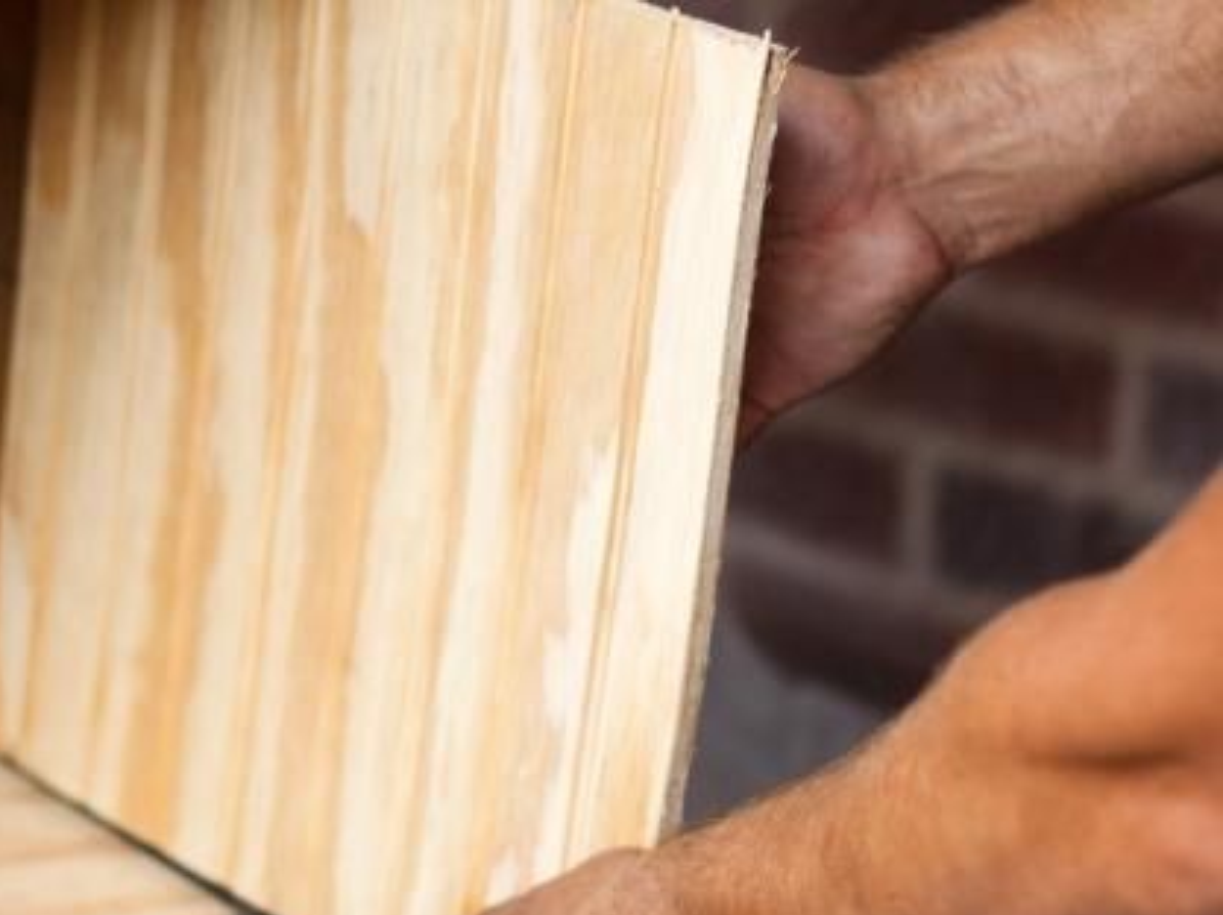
Query: So how long's the red brick near (998,385)? Answer in a sentence.
Result: Tip to tip, the red brick near (998,385) measures about 0.18 meters.
Query: Work out how far the red brick near (998,385) is from the camera's viewpoint. Answer in a sentence.
Result: The red brick near (998,385) sits 3.84 meters from the camera.
